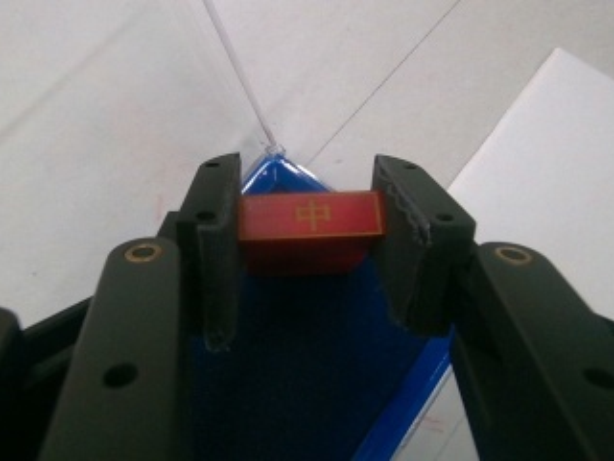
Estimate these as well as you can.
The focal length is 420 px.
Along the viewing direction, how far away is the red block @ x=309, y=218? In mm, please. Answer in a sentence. The depth of the red block @ x=309, y=218 is 100 millimeters.
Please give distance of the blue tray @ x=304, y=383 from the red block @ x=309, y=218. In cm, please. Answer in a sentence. The blue tray @ x=304, y=383 and the red block @ x=309, y=218 are 5.0 centimeters apart.
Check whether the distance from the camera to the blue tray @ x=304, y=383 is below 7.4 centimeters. Nope
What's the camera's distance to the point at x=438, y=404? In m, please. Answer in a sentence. Seen from the camera, the point at x=438, y=404 lies at a depth of 0.132 meters.
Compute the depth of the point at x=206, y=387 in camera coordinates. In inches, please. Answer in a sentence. The point at x=206, y=387 sits 4.6 inches from the camera.
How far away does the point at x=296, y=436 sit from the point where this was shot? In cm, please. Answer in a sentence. The estimated depth of the point at x=296, y=436 from the camera is 11.4 centimeters.
